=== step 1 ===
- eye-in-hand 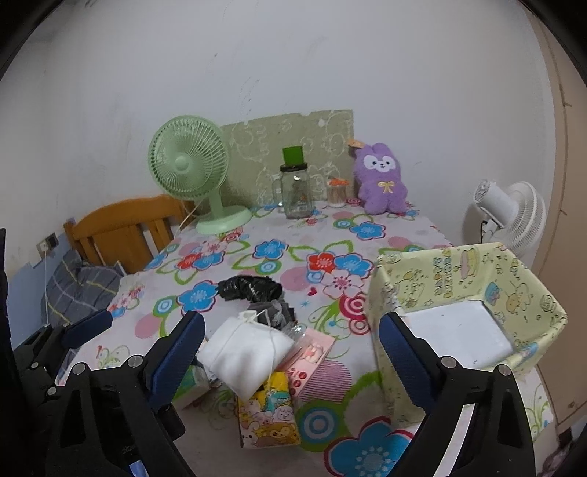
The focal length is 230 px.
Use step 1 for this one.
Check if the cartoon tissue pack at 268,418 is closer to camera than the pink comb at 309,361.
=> Yep.
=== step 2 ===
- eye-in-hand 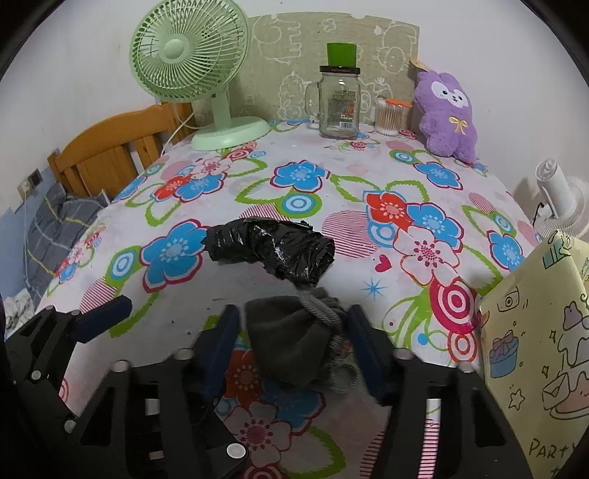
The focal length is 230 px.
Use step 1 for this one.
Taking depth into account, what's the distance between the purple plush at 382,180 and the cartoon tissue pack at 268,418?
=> Approx. 56.0 centimeters.
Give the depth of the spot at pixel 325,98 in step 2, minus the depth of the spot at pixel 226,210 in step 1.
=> -35.0 centimeters.
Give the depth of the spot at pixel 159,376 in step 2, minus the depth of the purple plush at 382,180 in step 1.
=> -47.1 centimeters.
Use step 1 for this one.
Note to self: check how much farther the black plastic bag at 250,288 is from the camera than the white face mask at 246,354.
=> Approx. 14.0 centimeters.
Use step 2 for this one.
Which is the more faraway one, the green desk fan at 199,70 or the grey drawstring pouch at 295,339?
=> The green desk fan.
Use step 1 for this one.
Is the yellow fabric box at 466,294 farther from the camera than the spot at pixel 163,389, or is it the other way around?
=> The yellow fabric box at 466,294.
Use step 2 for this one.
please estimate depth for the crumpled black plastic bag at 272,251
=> Approx. 15.5 centimeters.
